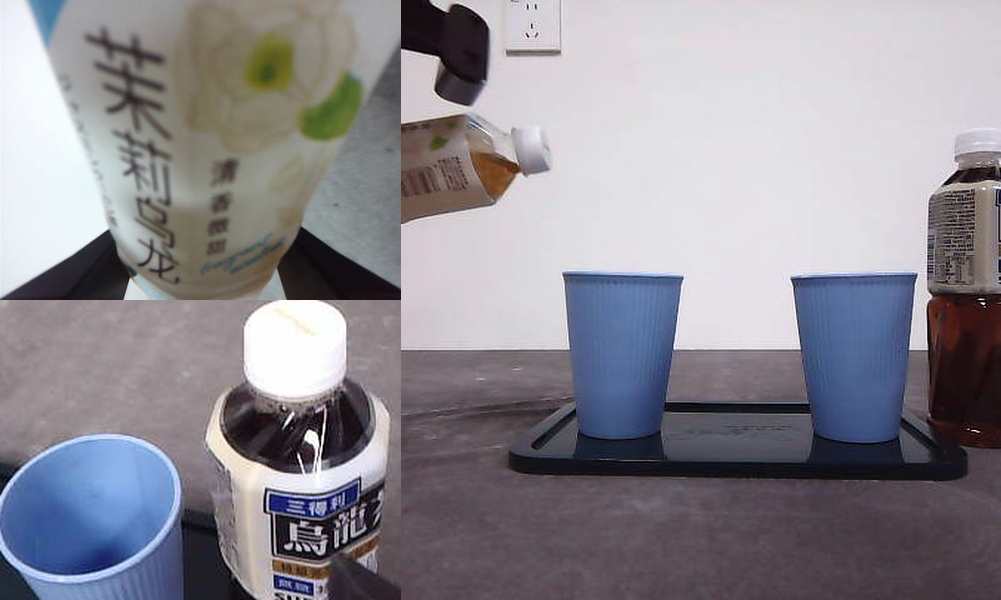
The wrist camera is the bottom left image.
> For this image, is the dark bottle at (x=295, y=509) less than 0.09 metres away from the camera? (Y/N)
N
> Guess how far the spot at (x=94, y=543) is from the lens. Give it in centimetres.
35.4 centimetres
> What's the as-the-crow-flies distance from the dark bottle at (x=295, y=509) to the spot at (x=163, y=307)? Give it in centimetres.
39.5 centimetres
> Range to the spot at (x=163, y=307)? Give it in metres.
0.578 metres
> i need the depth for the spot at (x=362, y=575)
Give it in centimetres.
11.4 centimetres
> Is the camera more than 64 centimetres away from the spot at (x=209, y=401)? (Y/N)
N
